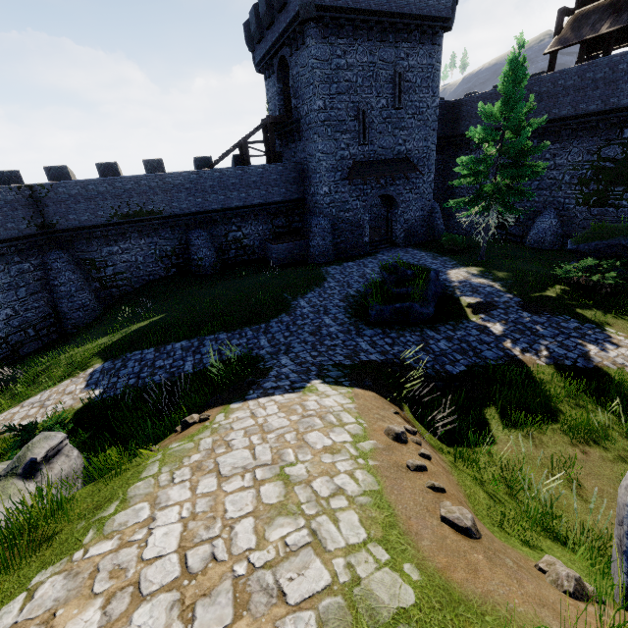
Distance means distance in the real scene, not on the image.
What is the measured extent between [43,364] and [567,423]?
17985mm

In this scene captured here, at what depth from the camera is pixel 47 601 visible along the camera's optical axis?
88.4 inches

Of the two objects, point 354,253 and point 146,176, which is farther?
point 354,253

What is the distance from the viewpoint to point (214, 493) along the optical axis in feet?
10.8

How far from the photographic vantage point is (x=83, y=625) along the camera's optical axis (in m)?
2.05

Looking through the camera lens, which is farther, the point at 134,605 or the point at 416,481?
the point at 416,481

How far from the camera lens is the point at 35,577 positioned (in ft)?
8.42

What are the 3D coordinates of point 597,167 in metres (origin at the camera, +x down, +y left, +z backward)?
(-8.78, -16.95, -18.80)

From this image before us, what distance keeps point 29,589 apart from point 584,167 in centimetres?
2770

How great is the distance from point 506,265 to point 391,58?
15.1 metres

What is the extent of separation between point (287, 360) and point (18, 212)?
61.3 ft

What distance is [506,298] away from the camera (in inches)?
544

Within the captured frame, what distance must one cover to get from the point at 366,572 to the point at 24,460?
5.04 m

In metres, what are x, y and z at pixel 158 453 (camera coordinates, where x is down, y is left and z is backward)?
(1.97, 2.19, -4.42)

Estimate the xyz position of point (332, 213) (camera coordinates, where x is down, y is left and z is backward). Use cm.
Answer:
(-713, -129, -2227)

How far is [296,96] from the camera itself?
2136cm

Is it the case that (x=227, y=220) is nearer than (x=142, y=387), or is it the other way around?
(x=142, y=387)

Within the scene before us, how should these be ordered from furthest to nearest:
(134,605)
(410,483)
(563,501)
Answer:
(563,501) → (410,483) → (134,605)

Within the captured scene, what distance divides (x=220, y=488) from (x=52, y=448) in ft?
10.9

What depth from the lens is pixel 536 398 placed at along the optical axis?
7.96 meters

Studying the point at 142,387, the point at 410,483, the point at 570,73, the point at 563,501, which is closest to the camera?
the point at 410,483

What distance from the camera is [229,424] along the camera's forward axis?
506 centimetres

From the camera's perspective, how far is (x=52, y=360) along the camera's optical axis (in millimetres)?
14289
